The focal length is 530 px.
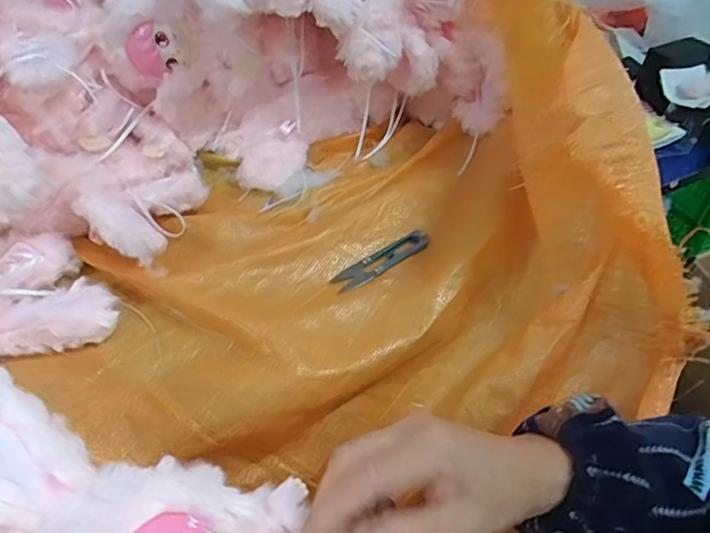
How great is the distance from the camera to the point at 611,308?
0.433 metres

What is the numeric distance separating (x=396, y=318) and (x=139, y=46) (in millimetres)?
335

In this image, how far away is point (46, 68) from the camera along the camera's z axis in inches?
16.91

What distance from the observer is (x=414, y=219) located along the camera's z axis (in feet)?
1.662

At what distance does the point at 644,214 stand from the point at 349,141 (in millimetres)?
331

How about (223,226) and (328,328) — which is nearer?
(328,328)

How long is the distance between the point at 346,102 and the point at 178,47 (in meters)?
0.181

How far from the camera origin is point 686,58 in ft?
2.186

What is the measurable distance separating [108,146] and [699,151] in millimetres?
654

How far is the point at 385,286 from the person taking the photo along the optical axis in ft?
1.492

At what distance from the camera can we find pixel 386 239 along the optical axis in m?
0.491

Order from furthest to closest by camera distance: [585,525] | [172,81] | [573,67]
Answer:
[172,81] → [573,67] → [585,525]

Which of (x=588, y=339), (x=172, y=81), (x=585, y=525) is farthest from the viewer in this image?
(x=172, y=81)

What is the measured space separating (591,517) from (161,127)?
0.475m

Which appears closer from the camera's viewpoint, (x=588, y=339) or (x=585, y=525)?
(x=585, y=525)

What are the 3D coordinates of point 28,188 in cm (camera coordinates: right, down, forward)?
(-23.5, -5.6, 39.3)

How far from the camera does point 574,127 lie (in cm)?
34.6

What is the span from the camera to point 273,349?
39.2cm

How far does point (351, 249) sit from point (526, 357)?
174 millimetres

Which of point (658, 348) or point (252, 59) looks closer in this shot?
point (658, 348)

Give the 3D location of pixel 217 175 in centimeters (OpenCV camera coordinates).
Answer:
(-14.4, -9.5, 56.4)

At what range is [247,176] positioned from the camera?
1.745ft

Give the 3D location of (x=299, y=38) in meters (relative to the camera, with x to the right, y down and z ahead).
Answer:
(-0.060, -0.249, 0.582)
